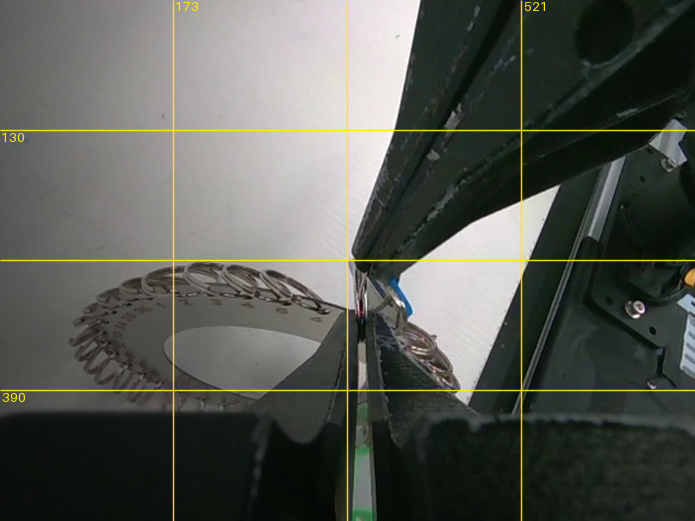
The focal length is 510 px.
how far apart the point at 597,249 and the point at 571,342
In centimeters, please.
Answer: 9
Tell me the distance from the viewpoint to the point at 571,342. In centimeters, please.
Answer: 34
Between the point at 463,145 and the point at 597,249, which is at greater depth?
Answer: point at 597,249
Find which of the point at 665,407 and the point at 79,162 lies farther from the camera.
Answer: point at 665,407
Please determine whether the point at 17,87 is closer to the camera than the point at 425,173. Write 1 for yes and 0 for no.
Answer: 0
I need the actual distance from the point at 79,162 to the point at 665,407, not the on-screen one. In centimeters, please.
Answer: 41
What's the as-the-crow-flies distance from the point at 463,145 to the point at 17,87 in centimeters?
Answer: 31
